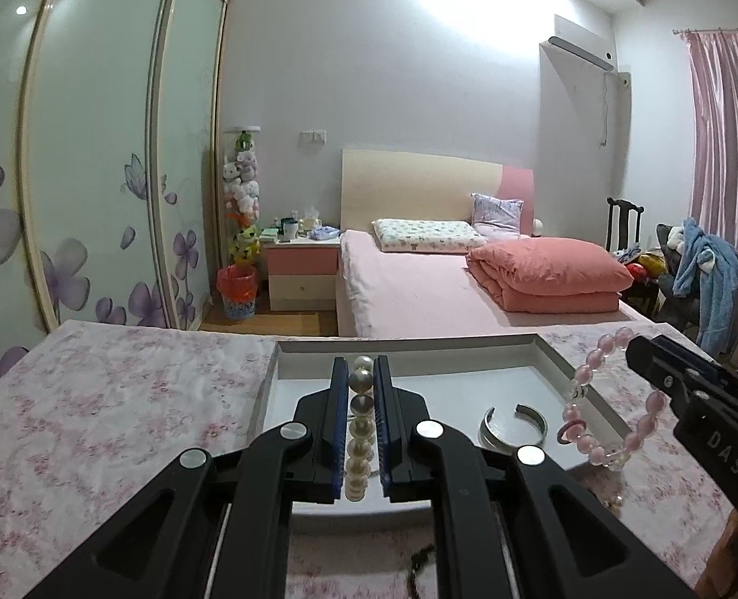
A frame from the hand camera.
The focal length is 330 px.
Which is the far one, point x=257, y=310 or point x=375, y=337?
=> point x=257, y=310
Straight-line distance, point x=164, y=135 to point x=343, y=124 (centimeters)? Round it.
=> 120 centimeters
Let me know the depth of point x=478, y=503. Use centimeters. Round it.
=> 6 centimeters
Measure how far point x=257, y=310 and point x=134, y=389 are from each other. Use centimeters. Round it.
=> 184 centimeters
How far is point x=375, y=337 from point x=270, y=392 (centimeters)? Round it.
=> 76 centimeters
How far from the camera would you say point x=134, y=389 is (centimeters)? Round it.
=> 28 centimeters
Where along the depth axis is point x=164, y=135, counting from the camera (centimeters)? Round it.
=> 119 centimeters
